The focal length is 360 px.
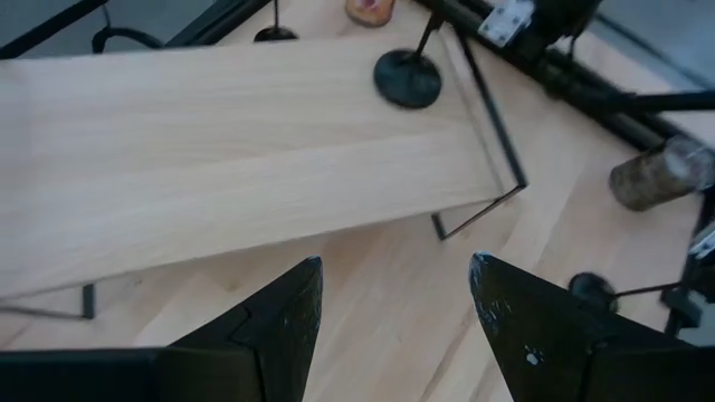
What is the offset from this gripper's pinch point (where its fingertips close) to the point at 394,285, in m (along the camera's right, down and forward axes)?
(0.031, 0.077, 0.322)

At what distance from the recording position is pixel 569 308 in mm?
69

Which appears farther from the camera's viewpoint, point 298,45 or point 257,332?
point 298,45

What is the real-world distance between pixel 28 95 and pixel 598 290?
62.9 cm

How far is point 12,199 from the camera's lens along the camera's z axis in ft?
0.846

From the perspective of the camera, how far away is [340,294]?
16.44 inches

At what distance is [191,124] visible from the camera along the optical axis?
303 mm

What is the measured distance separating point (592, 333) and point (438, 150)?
286 millimetres

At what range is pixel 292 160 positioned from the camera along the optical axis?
1.011ft

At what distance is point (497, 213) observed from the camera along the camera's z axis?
48.9 cm

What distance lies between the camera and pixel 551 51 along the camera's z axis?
23.01 inches

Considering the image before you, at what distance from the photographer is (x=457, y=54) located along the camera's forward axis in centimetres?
39.0

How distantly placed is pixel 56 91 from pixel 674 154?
2.224ft

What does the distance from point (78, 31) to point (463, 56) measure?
166.7cm

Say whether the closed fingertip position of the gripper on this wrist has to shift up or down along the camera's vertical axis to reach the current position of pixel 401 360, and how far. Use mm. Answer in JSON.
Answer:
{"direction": "down", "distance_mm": 155}

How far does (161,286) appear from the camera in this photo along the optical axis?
1.277 ft

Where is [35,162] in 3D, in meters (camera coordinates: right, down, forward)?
(-0.245, -0.032, 0.270)

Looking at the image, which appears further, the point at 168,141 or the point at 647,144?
the point at 647,144

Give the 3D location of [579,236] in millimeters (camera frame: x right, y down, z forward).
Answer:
(304, 44, 498)

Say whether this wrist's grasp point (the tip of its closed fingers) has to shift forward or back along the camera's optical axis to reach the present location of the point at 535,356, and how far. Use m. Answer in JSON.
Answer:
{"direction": "back", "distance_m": 0.036}

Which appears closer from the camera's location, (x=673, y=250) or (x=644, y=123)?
(x=673, y=250)

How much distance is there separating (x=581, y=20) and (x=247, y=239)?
53.0 centimetres

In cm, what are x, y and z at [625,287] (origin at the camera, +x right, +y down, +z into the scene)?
(35.6, 11.2, 48.2)

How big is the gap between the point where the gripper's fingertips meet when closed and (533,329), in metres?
0.044

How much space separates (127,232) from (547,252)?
0.477 metres

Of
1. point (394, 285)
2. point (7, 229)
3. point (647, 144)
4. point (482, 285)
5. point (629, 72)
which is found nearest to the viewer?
point (482, 285)

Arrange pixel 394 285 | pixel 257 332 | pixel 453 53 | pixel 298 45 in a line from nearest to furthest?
pixel 257 332
pixel 298 45
pixel 453 53
pixel 394 285
